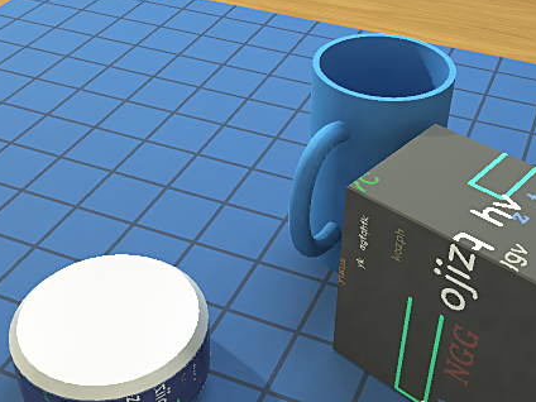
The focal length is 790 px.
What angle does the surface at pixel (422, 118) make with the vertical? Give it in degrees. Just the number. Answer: 0
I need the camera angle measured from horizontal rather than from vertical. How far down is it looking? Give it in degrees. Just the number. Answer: 38
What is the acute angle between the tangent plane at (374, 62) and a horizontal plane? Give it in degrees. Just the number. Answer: 90
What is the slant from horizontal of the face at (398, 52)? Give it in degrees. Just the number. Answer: 90
